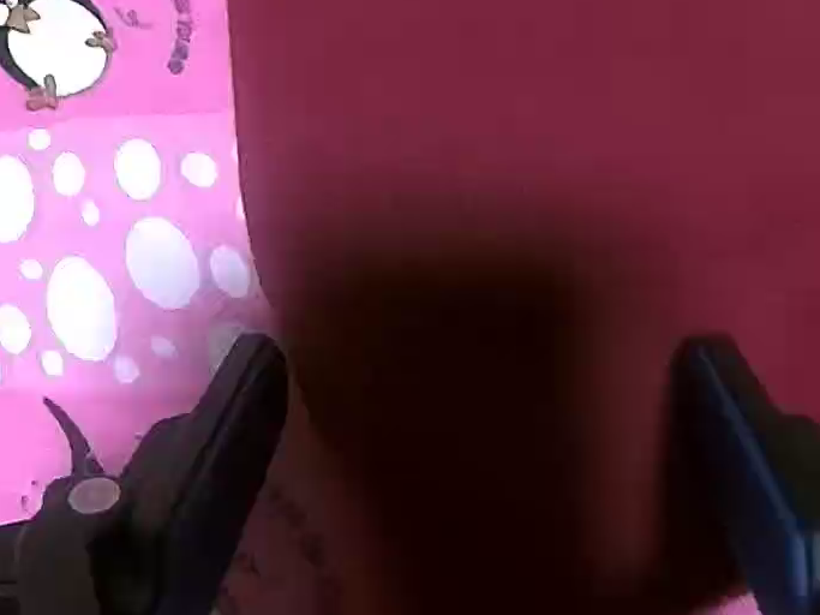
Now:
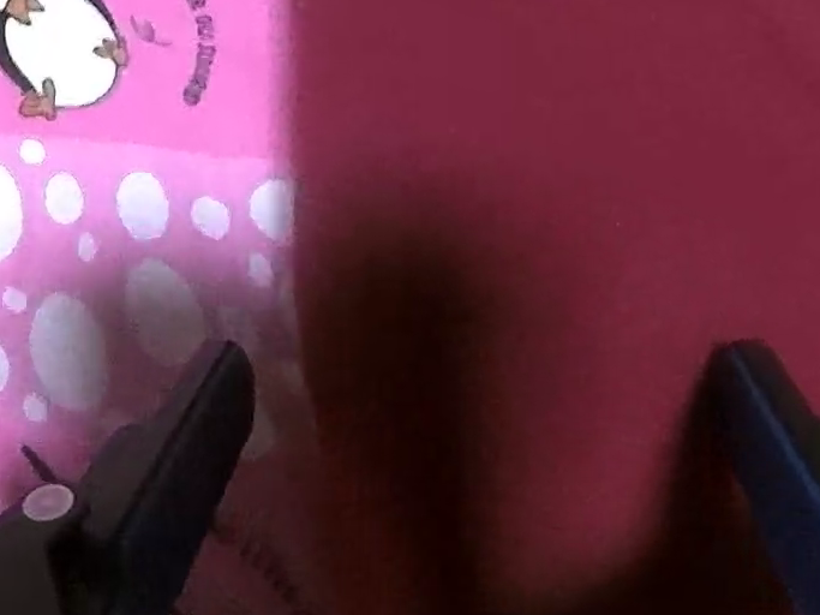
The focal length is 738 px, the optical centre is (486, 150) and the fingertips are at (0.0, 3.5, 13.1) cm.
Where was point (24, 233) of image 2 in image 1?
[36, 210]
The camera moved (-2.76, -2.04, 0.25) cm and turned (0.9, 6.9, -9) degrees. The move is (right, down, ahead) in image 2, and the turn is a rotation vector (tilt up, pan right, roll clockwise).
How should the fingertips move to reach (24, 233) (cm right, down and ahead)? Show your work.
Same point in image 1: (36, 210)
Lens distortion: significant, but it mostly cancels in the depth
Corrected for the turn = (36, 210) rotated by (-0.9, -6.9, 9) degrees = (-102, 143)
Shift in x = -102 - 24 = -126 px
Pixels from centre = -102 - 486 = -588 px
Depth = (focal length * move right - pixels from centre * move ahead) / shift = (738 * (-2.76) - (-588) * 0.25) / (-126) = (-2036.88 - (-147)) / (-126) = -1889.88 / (-126) = 15.0 cm
Right of the camera ~ -11.0 cm
Down from the camera ~ 2.0 cm
From the fingertips = (right, down, depth) - fingertips = (-11.0, 2.0, 15.0) - (0.0, 3.5, 13.1) = (-11.0, -1.5, 1.9) cm
Between the fingers? no
